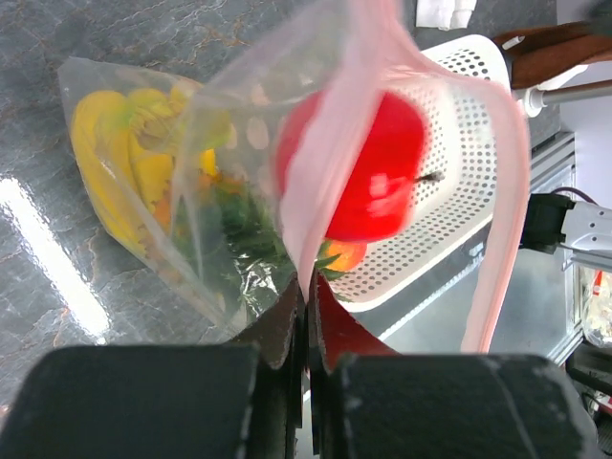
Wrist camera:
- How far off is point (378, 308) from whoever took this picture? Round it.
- 56 centimeters
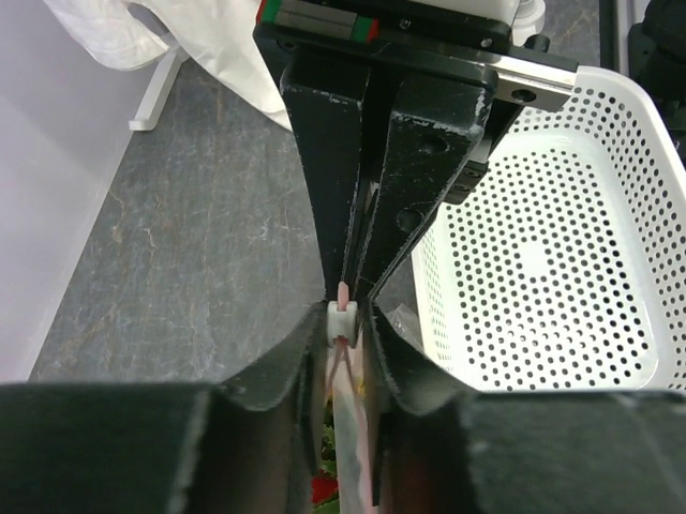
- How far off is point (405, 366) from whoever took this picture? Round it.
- 9 centimeters
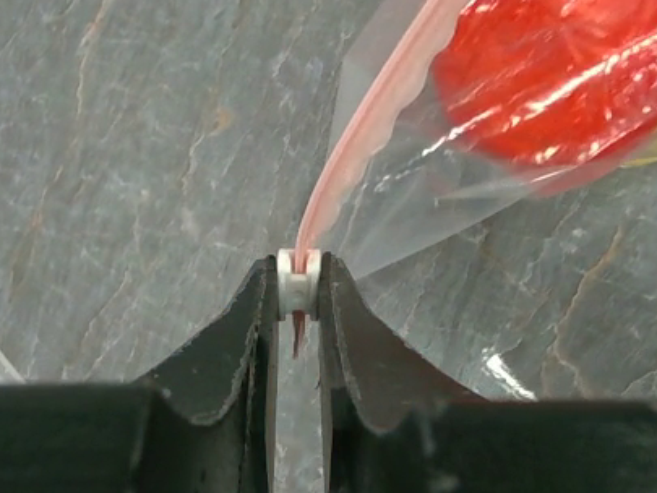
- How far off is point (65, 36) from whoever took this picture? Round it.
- 50 centimeters
